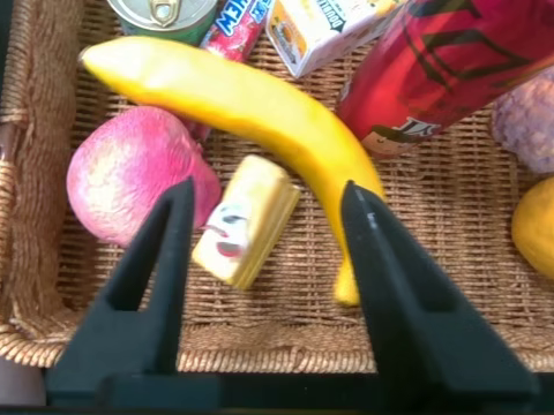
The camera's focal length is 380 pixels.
> Would the spot at pixel (506, 214) be more than 100 mm from the camera in this shot? (yes/no)
yes
> Work out how far the spot at pixel (511, 55) is from the spot at pixel (143, 255). I need it in millimeters. Digits only.
136
> Can you estimate how far the spot at pixel (331, 55) is from the spot at pixel (365, 158)? I need it in millimeters. Digits only.
80
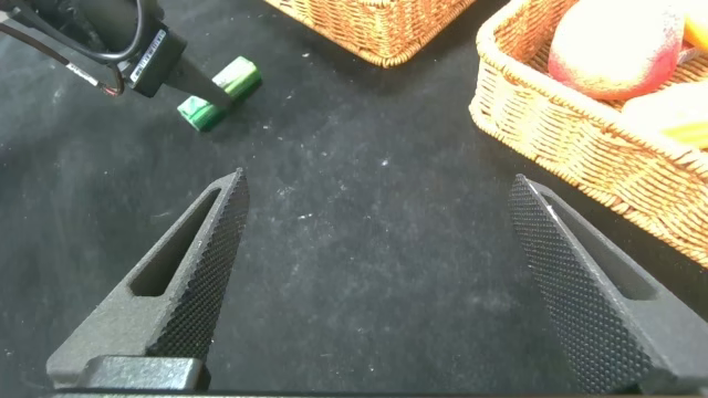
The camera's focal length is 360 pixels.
> Would the spot at pixel (502, 310) be more than 90 mm from the camera in this shot? (yes/no)
yes
> Work out how far the spot at pixel (252, 231) is from the spot at pixel (333, 280). I need it in millimeters. Digits only.
77
> Can you estimate how far the spot at pixel (375, 254) is from the spot at pixel (64, 88)? I need it in millimeters. Digits only.
431
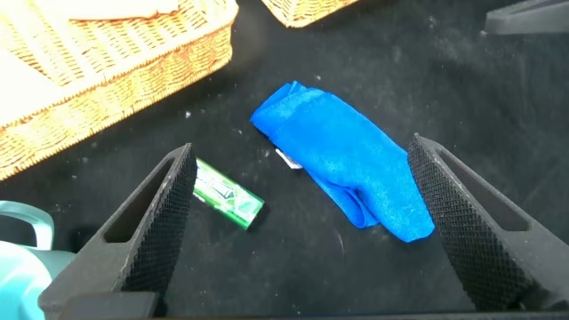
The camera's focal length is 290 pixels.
> Would the spot at pixel (367, 304) be more than 500 mm from the camera in this shot? (yes/no)
no
> Work out how far the spot at pixel (98, 113) is from the spot at pixel (450, 253). I need it in millimeters. Digits only.
284
> Can you estimate how far the spot at pixel (449, 274) is from the spot at pixel (425, 183)? I need it in millimeters. Digits only.
243
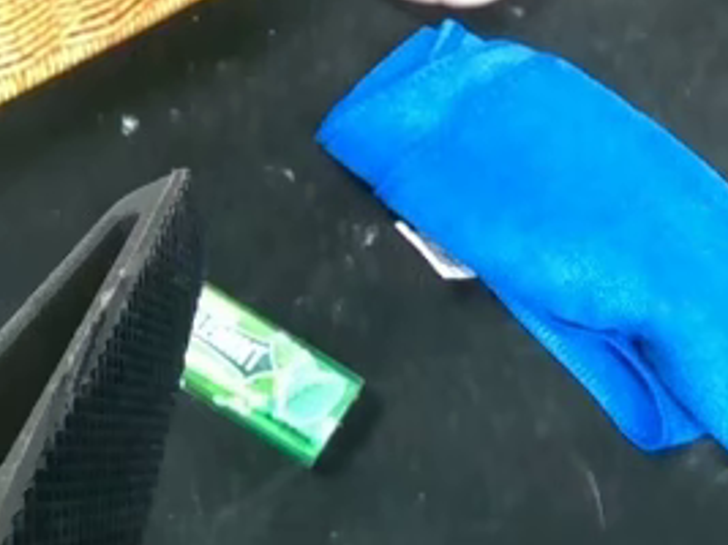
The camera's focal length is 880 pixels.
> Would the spot at pixel (467, 50) be more than 230 mm from the camera in this shot? (yes/no)
yes
> Work out how far the spot at pixel (42, 382) is from the spot at pixel (254, 336). I need it in millimeters. Digits only.
186
> Can you estimate how far the spot at pixel (467, 50) is from the spot at pixel (28, 472)? I need it in millimeters. Digits only.
257
